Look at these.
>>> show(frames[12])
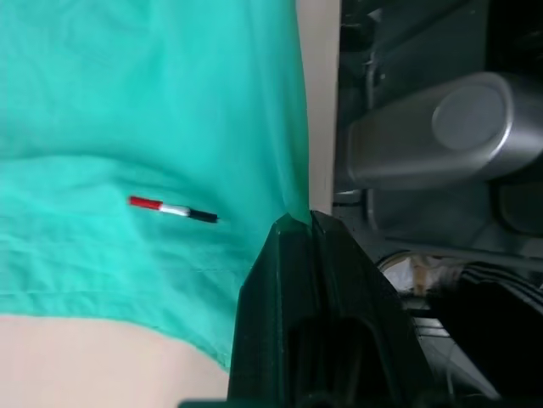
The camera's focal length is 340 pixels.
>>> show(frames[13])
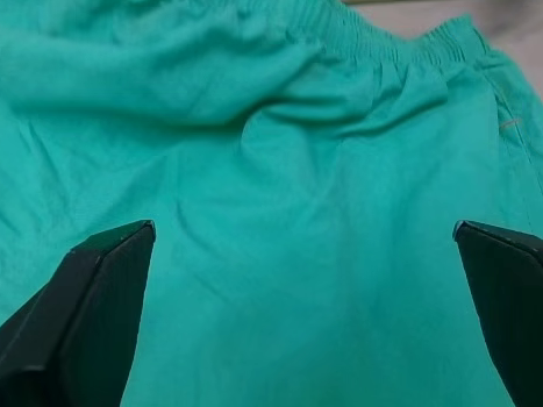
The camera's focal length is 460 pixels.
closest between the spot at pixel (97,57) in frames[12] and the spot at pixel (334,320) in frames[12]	the spot at pixel (334,320) in frames[12]
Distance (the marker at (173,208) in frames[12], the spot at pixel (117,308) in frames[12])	2.1 in
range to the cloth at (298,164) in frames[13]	7.7 in
